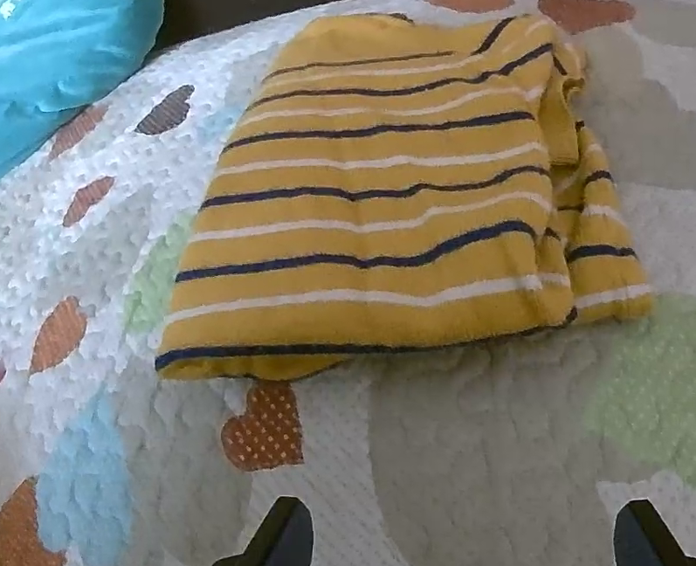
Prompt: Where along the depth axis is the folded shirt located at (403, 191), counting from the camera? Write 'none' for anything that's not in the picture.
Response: Depth: 23.3 centimeters.

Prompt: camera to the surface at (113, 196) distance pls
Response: Looks like 43.9 centimeters.

